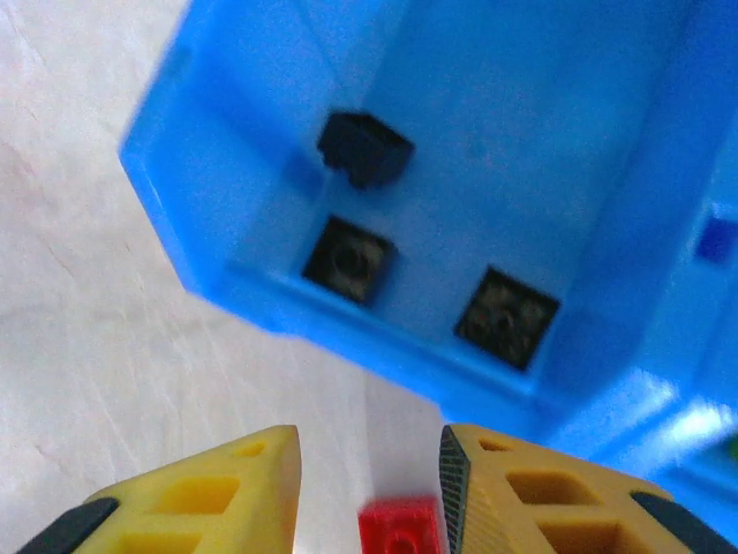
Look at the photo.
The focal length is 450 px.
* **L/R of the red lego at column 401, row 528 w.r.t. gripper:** right
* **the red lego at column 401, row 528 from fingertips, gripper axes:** right 14 mm, down 99 mm and forward 52 mm
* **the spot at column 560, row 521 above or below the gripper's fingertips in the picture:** below
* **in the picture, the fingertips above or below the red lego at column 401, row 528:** above
